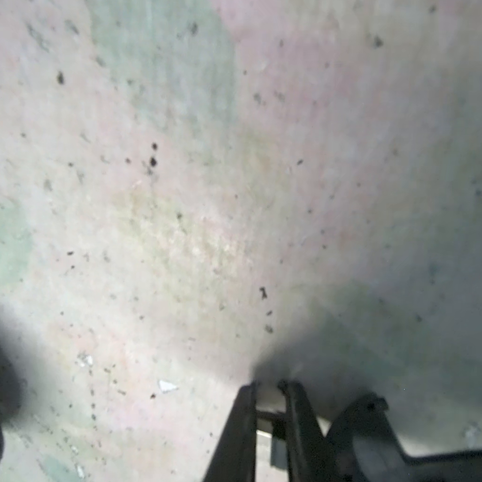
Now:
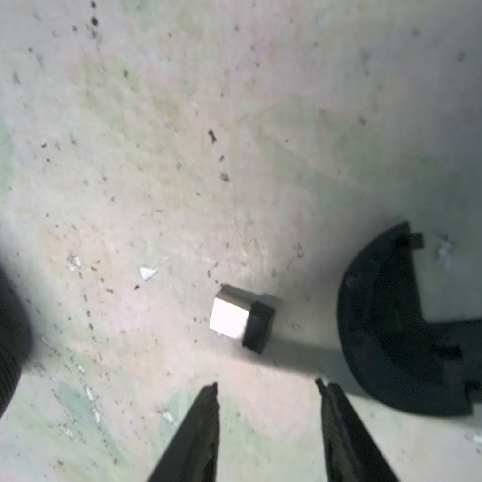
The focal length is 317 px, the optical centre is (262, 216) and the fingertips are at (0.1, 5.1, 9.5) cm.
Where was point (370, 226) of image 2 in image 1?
[405, 399]
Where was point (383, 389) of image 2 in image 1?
out of view
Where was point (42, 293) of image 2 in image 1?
[42, 378]
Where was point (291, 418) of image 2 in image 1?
out of view
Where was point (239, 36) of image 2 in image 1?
[311, 218]
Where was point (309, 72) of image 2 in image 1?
[376, 267]
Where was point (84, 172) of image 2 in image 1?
[113, 287]
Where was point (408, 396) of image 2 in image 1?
out of view
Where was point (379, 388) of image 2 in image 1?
out of view
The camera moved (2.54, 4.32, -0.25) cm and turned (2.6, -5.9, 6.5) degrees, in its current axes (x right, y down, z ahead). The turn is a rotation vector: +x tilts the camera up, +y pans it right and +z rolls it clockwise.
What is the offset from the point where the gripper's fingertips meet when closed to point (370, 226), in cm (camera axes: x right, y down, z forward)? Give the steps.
Same point in image 1: (405, 399)
Lens distortion: small
With the camera's turn undone = (405, 399) rotated by (-2.6, 5.9, -6.5) degrees = (474, 409)
Shift in y = 409 - 226 = 183 px
Pixels from centre = 409 - 216 = 193 px
Depth = (focal length * move down - pixels from centre * move ahead) / shift = (317 * 4.32 - 193 * (-0.25)) / 183 = (1369.44 - (-48.25)) / 183 = 1417.69 / 183 = 7.7 cm
Right of the camera = (x - centre x) * depth / focal length = (370 - 262) * 7.7 / 317 = 2.6 cm
Down from the camera = (y - centre y) * depth / focal length = (226 - 216) * 7.7 / 317 = 0.2 cm
From the fingertips = (right, down, depth) - fingertips = (2.6, 0.2, 7.7) - (0.1, 5.1, 9.5) = (2.5, -4.9, -1.8) cm
Would the fingertips close on that exact spot? no
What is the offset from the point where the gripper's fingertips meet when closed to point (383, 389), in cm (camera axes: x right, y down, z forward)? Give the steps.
Same point in image 1: out of view, so can't triangulate
Depth: about 8.9 cm
Right of the camera: about 3.4 cm
Down from the camera: about 4.5 cm
From the fingertips = (right, down, depth) - fingertips = (3.4, 4.5, 8.9) - (0.1, 5.1, 9.5) = (3.3, -0.6, -0.6) cm
Would the fingertips close on that exact spot? maybe
